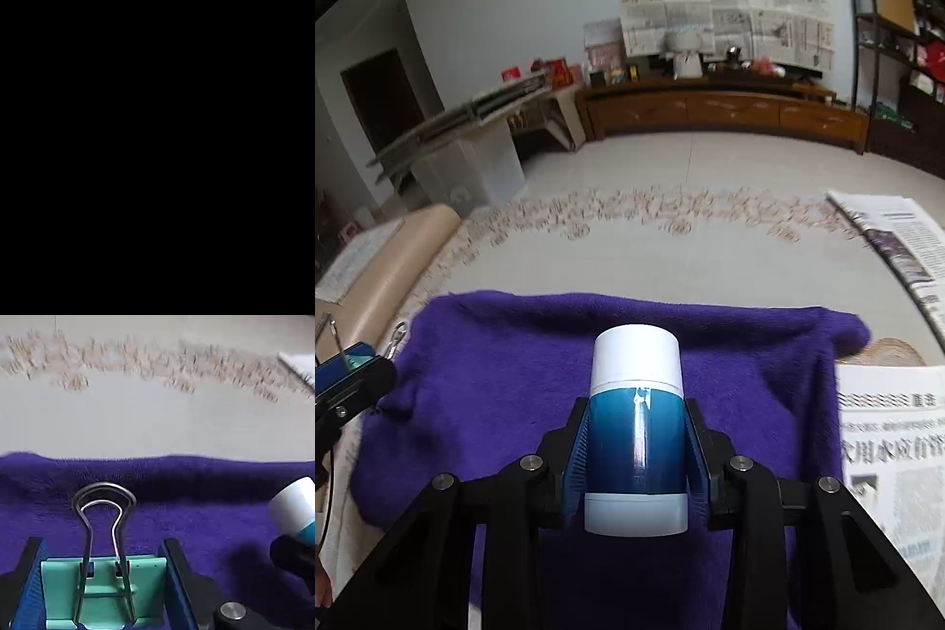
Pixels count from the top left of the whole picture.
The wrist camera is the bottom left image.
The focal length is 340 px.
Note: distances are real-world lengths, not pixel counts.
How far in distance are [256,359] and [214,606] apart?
1.363 ft

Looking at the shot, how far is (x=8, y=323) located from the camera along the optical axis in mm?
1131

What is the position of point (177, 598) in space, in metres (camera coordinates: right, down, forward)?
(0.006, 0.035, 0.091)

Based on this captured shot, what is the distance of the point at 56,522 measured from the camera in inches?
7.67

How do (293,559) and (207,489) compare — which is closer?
(293,559)

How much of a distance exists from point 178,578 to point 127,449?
17.6 cm

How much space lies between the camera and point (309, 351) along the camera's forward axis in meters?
1.743

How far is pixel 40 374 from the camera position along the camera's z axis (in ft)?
0.968

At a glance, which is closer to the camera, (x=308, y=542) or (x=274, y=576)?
(x=308, y=542)

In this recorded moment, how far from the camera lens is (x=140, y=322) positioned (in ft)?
4.481

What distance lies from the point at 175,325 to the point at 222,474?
1381mm

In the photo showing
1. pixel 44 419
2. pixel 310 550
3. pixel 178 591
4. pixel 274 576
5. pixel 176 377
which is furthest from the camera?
pixel 176 377

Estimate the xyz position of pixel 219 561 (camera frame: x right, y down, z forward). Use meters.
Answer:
(0.041, 0.057, 0.213)

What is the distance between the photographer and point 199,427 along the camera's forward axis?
30.5 cm

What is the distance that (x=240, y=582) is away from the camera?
0.679 ft

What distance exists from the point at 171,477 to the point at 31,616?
0.141 m

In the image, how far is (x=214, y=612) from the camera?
0.267 ft
